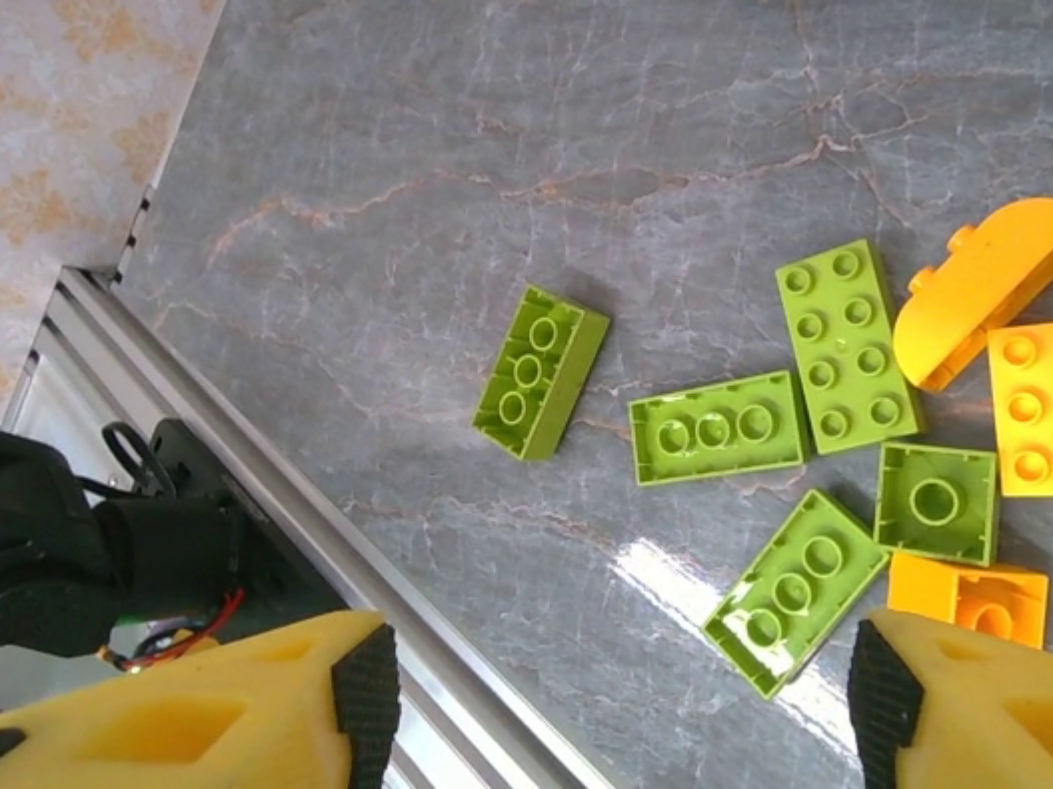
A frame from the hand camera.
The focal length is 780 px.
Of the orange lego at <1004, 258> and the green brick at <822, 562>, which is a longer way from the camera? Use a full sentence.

Seen from the camera, of the orange lego at <1004, 258> and the green brick at <822, 562> the further one is the green brick.

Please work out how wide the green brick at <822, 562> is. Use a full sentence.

The width of the green brick at <822, 562> is 32 mm.

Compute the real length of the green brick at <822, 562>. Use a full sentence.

At full length, the green brick at <822, 562> measures close to 64 mm.

